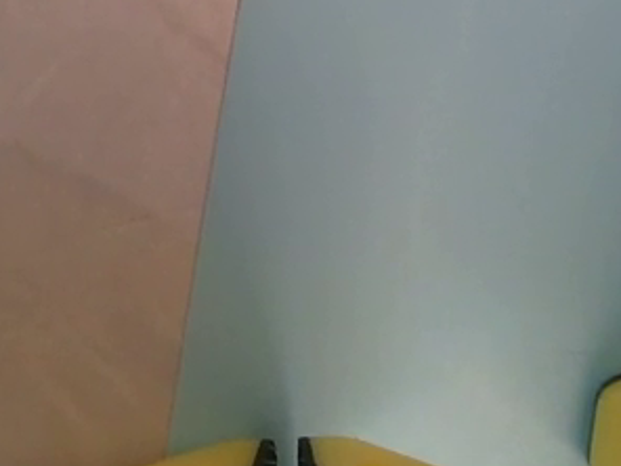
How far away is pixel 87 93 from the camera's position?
0.221ft

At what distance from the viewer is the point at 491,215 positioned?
105mm

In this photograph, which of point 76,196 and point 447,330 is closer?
point 76,196

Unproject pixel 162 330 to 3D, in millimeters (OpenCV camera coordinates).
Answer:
(-14, 9, 80)

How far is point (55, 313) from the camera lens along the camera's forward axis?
0.073 meters

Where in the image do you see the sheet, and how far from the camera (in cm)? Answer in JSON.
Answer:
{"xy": [559, 78], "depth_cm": 10.5}

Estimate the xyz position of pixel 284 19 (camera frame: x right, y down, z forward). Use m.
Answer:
(-0.002, -0.020, 0.077)

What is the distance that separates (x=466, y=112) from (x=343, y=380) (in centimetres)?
3.5

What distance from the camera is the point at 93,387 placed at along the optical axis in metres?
0.078

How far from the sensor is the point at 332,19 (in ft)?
0.263

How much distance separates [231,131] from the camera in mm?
77

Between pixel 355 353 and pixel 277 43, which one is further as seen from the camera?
pixel 355 353

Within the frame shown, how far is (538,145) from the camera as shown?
106 millimetres

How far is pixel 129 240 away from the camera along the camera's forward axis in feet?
0.245

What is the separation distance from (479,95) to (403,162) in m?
0.013

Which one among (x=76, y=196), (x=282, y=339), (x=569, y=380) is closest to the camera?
(x=76, y=196)

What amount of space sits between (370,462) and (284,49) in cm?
4.1

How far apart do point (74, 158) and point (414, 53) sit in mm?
39
